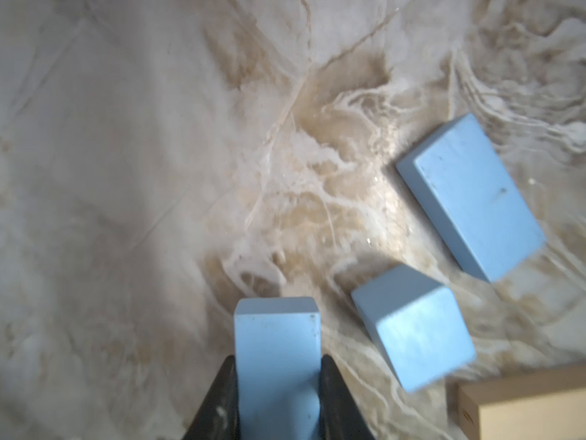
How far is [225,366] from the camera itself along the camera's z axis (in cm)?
8.5

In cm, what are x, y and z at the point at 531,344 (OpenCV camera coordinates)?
(11.9, 5.8, 12.8)

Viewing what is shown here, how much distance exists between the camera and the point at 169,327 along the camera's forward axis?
0.372 ft

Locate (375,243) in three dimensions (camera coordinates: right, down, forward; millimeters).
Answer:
(38, 11, 116)

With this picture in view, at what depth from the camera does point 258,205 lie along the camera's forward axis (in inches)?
4.35

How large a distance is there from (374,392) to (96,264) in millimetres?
146

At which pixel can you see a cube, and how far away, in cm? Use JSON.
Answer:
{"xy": [413, 327], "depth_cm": 8.9}

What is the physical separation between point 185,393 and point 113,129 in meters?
0.120

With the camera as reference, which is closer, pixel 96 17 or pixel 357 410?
pixel 357 410

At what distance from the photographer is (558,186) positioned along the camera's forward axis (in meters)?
0.120

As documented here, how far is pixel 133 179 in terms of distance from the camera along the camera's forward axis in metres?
0.106

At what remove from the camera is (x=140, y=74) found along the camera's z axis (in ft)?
0.333

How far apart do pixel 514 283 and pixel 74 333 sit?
212 millimetres

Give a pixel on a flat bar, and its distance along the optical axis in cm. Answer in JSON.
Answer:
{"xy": [472, 199], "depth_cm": 10.1}

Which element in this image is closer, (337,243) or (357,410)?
(357,410)

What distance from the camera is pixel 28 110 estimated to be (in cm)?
10.0

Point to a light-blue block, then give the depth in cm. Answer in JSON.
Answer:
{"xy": [276, 334], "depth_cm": 7.5}

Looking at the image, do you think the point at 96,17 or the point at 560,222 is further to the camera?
the point at 560,222

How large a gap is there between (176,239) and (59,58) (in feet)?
0.277

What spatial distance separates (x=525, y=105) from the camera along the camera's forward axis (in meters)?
0.115
